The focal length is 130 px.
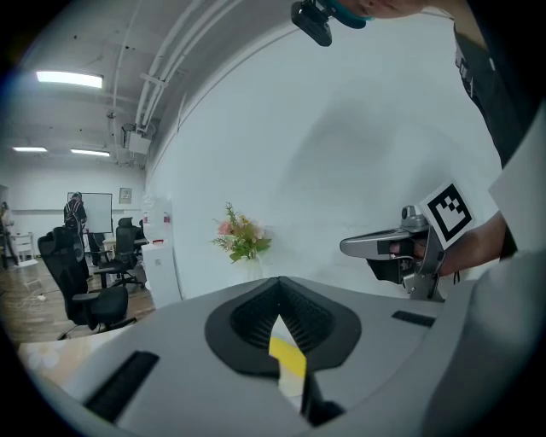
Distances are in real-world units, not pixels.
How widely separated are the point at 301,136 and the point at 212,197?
20.63 inches

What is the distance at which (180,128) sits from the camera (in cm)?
112.4

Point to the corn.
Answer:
[289, 359]

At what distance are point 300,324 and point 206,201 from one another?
747 mm

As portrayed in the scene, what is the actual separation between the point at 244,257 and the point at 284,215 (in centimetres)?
18.1

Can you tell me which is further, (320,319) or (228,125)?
(228,125)

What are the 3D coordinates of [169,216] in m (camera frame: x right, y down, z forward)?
(-1.098, 0.008, 1.118)

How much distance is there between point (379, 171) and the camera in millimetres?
258

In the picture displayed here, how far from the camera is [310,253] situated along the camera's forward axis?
1.178 feet

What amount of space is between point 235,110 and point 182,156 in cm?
74.1

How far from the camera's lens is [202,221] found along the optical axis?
0.71 meters

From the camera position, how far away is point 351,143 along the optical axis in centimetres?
29.1

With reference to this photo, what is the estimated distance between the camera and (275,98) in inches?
16.55

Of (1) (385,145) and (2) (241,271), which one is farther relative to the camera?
(2) (241,271)

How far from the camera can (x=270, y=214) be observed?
0.44m

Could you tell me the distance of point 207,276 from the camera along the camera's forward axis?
0.70m

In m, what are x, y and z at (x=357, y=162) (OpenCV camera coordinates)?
(0.212, -0.137, 0.287)

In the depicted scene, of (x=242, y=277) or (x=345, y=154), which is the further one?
(x=242, y=277)
